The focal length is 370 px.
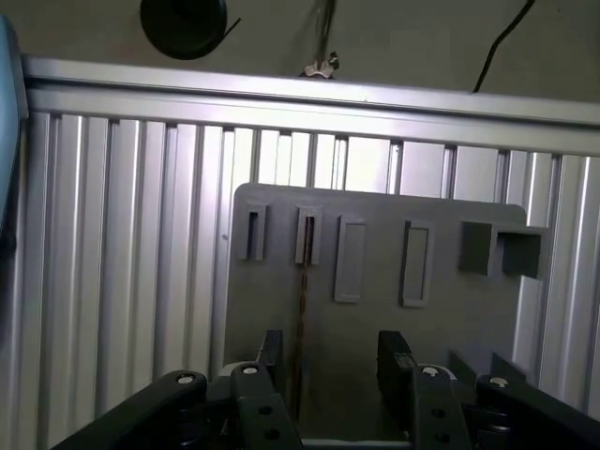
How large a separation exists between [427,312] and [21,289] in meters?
0.287

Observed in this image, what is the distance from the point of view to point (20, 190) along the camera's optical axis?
0.254m

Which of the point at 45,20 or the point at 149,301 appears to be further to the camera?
the point at 45,20

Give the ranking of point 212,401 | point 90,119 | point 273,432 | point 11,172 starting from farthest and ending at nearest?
point 90,119 > point 11,172 > point 212,401 > point 273,432

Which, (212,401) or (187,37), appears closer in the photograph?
(212,401)

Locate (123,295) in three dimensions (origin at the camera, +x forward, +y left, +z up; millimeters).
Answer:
(261, 126, -47)

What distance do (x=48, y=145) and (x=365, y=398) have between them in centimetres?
28.5

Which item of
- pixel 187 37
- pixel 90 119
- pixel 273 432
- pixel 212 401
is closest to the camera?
pixel 273 432

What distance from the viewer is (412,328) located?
0.857 ft

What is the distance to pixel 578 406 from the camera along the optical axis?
0.904ft

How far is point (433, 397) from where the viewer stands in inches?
3.65

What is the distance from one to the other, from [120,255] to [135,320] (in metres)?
0.047

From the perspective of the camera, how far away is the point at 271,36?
3.434 feet

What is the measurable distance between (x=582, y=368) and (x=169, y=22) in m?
1.153

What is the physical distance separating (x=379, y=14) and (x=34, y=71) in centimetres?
102.3

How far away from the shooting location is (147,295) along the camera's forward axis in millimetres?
262

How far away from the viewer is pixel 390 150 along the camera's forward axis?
0.264m

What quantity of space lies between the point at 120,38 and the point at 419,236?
1.140 metres

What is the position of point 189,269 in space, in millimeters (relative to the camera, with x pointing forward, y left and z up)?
(262, 78, -29)

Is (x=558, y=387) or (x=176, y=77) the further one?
(x=558, y=387)

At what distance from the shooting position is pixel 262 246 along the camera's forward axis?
0.832ft

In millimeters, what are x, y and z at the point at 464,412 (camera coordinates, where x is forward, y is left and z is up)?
(104, -47, -52)

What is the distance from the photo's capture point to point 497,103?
26.4 cm
